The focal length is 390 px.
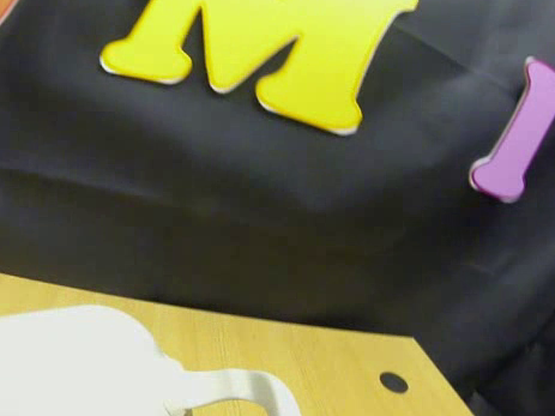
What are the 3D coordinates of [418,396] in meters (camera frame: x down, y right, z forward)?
(0.358, 0.243, 0.549)

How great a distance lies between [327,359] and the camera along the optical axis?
57.9cm

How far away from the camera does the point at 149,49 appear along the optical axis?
43.6 cm

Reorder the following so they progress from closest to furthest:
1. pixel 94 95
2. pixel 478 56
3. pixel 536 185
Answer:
pixel 94 95
pixel 478 56
pixel 536 185

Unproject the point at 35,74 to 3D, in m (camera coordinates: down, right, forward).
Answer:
(-0.218, -0.317, 0.408)

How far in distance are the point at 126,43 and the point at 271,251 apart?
0.405m

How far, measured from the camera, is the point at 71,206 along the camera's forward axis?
486mm

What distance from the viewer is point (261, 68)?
1.564 feet

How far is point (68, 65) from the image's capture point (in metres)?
0.417

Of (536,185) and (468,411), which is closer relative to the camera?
(468,411)

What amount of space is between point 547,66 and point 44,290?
0.970 meters

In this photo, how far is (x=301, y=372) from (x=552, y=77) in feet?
2.519

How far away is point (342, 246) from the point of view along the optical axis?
2.000ft

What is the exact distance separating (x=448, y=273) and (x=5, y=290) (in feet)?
2.548

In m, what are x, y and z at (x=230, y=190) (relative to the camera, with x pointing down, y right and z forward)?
(-0.030, -0.065, 0.533)

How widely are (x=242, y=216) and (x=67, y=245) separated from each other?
26.6 cm

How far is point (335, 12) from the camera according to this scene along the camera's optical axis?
1.527 feet

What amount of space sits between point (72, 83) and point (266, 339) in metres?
0.519

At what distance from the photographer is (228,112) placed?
49.2cm

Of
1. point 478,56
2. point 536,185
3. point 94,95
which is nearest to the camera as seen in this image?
point 94,95

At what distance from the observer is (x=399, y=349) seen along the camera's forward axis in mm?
681

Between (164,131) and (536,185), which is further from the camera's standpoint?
(536,185)
